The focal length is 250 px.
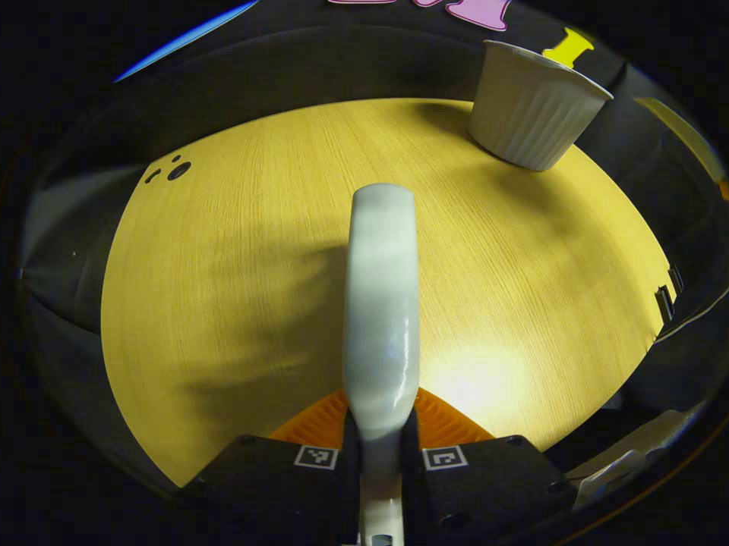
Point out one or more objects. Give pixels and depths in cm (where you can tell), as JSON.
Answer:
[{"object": "wooden table", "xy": [234, 265], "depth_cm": 22.2}, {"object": "bin", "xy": [534, 106]}, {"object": "white broom", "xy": [382, 288], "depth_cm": 11.0}]

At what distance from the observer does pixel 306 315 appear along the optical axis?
20.2 centimetres

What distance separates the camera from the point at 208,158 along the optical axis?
30.1 cm

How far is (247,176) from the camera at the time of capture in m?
0.279

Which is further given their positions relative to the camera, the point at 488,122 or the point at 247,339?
the point at 488,122

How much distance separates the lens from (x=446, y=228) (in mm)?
240

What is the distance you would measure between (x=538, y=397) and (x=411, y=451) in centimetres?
18.7

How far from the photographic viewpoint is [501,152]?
29.0 cm

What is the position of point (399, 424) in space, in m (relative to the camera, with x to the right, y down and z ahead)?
(0.015, 0.079, 0.091)

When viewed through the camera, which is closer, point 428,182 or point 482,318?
point 482,318

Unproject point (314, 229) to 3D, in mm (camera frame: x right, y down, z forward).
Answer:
(-51, -50, 240)

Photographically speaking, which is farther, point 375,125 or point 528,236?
point 375,125

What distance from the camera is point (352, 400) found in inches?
3.81

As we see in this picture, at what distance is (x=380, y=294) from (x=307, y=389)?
5.06 inches

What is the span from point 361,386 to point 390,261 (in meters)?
0.067

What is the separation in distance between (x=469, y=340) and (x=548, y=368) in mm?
104

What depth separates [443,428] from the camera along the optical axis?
0.085 meters

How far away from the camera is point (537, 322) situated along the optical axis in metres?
0.195
